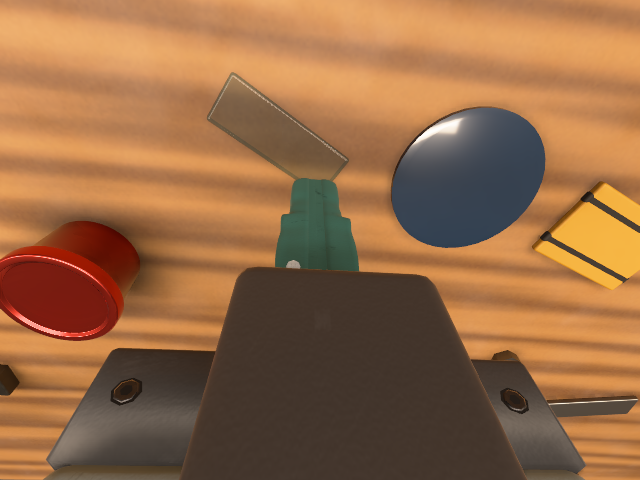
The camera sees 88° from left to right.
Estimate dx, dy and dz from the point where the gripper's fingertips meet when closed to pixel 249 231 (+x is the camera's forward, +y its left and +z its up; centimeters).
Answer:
(7.4, 4.8, -1.7)

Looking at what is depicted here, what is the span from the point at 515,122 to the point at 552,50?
0.04m

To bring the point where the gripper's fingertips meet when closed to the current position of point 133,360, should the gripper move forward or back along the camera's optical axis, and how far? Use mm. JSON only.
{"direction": "back", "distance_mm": 107}

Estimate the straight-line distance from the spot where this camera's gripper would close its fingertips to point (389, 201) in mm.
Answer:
81

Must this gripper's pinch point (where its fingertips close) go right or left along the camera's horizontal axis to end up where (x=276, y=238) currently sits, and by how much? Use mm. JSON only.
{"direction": "left", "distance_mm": 29}

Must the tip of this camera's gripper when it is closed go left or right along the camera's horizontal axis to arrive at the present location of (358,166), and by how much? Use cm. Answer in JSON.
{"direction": "right", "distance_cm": 2.8}

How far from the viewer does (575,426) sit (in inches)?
15.96

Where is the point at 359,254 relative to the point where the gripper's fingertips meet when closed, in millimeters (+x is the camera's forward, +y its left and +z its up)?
(87, -34, -34)

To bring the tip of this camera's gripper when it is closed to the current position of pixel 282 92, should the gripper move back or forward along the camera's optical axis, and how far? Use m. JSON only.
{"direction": "forward", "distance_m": 0.023}

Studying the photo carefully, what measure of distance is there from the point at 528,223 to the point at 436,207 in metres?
0.07

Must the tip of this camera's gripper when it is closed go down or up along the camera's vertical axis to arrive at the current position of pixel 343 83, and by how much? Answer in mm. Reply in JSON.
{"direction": "up", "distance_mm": 66}

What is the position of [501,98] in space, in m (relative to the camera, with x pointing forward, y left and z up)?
(0.194, -0.107, 0.083)

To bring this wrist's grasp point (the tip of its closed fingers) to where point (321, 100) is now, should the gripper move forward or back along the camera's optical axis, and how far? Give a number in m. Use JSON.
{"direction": "forward", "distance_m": 0.026}

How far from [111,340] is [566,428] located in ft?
1.73

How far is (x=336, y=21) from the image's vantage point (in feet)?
0.56

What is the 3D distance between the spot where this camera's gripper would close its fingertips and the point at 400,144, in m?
0.08

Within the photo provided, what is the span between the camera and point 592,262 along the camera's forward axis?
0.840 ft

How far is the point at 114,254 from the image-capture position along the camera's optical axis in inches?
8.80

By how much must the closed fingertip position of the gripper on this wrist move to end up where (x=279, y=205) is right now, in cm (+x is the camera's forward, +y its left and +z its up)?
(6.3, 2.5, 0.1)

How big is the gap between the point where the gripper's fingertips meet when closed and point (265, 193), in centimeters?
6.7
